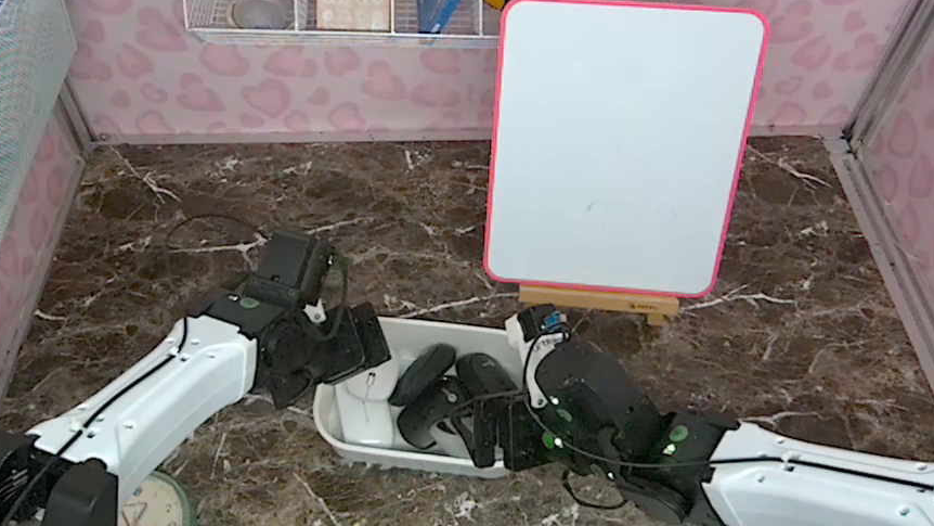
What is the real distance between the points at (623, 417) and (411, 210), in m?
0.557
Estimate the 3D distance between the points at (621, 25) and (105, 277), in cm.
72.8
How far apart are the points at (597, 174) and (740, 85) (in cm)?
18.0
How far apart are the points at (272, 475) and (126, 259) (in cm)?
38.0
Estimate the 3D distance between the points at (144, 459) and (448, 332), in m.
0.486
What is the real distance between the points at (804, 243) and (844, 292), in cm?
8.5
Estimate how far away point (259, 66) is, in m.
1.173
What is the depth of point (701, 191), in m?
0.938
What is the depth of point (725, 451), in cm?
59.6
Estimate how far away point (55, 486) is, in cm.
44.4
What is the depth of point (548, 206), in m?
0.958
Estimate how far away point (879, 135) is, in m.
1.235
